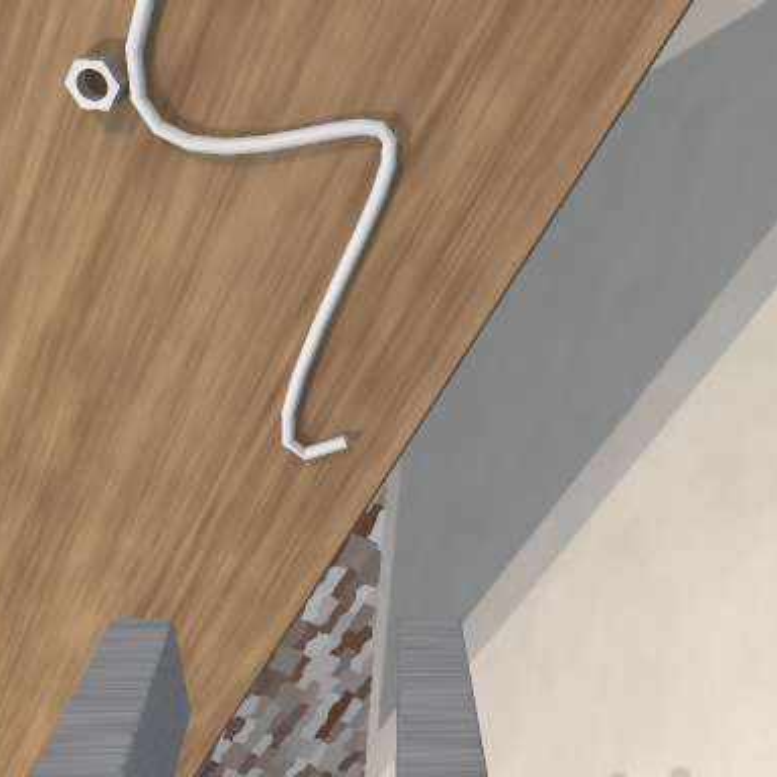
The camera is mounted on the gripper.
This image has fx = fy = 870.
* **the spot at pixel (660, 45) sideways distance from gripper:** 9.9 centimetres to the right
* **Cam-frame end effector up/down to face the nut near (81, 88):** up
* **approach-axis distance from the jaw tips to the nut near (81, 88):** 24.0 centimetres
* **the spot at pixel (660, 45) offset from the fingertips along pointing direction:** 24.0 centimetres
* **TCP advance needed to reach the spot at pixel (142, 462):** 24.7 centimetres
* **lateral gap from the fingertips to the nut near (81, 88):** 9.9 centimetres to the left
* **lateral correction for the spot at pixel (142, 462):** left
